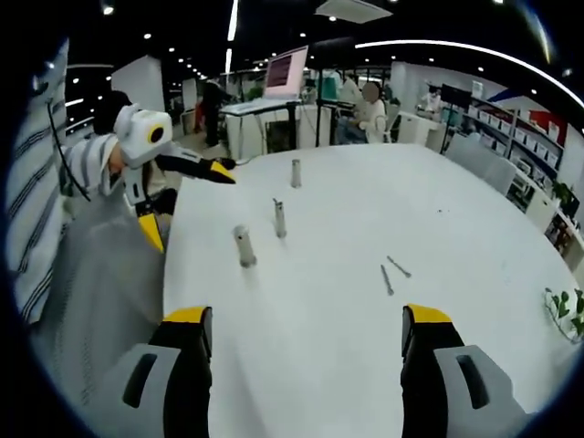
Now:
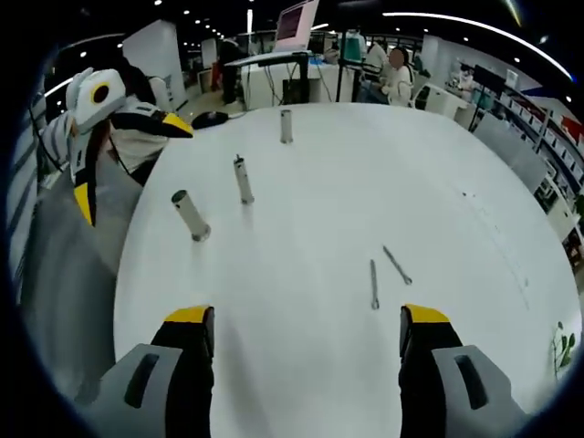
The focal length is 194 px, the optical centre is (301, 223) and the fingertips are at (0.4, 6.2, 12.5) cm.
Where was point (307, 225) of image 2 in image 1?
[331, 248]
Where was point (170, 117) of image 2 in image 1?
[215, 165]
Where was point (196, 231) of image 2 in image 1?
[247, 258]
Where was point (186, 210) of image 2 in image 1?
[245, 241]
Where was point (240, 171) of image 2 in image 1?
[280, 211]
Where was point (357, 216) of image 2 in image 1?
[365, 238]
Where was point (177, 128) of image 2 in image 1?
[223, 175]
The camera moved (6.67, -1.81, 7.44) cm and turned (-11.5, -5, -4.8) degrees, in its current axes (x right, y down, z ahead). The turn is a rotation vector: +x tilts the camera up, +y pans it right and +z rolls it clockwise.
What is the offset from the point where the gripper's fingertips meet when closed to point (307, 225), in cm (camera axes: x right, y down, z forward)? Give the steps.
In image 1: (331, 248)
Lens distortion: small
With the camera's turn undone = (331, 248) rotated by (11.5, 5, 4.8) degrees = (348, 212)
Shift in x = 348 - 307 = 41 px
Pixels from centre = 348 - 301 = 47 px
Depth = (focal length * move right - pixels from centre * move ahead) / shift = (194 * 6.67 - 47 * 7.44) / 41 = (1293.98 - 349.68) / 41 = 944.3 / 41 = 23.0 cm
Right of the camera = (x - centre x) * depth / focal length = (307 - 301) * 23.0 / 194 = 0.7 cm
Down from the camera = (y - centre y) * depth / focal length = (225 - 223) * 23.0 / 194 = 0.2 cm
From the fingertips = (right, down, depth) - fingertips = (0.7, 0.2, 23.0) - (0.4, 6.2, 12.5) = (0.3, -6.0, 10.5) cm
Between the fingers? no
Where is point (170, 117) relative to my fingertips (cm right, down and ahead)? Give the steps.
In image 1: (215, 165)
Lens distortion: too large to triangulate
Depth ≈ 17.4 cm
Right of the camera ≈ -16.5 cm
Down from the camera ≈ -13.3 cm
From the fingertips = (right, down, depth) - fingertips = (-16.5, -13.3, 17.4) - (0.4, 6.2, 12.5) = (-16.9, -19.5, 4.9) cm
Between the fingers? no
